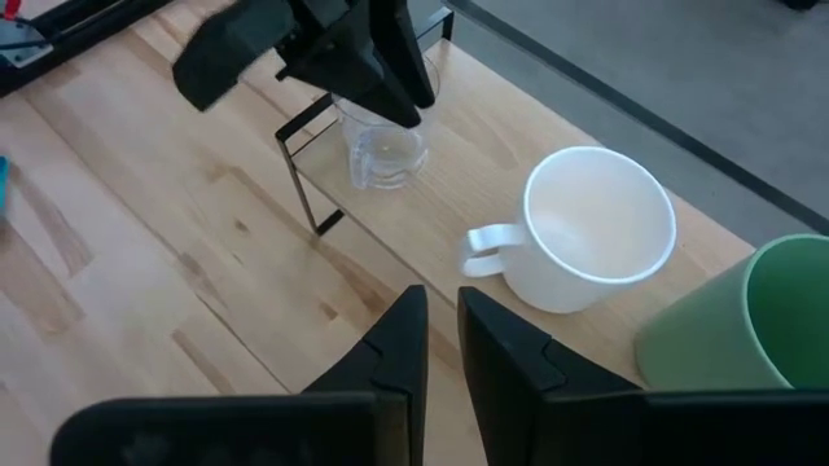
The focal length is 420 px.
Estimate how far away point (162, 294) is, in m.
0.45
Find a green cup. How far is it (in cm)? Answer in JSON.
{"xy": [738, 322], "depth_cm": 18.1}
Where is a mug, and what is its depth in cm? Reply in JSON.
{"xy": [596, 233], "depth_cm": 27.6}
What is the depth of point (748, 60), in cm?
174.5
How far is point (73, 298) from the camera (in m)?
0.44
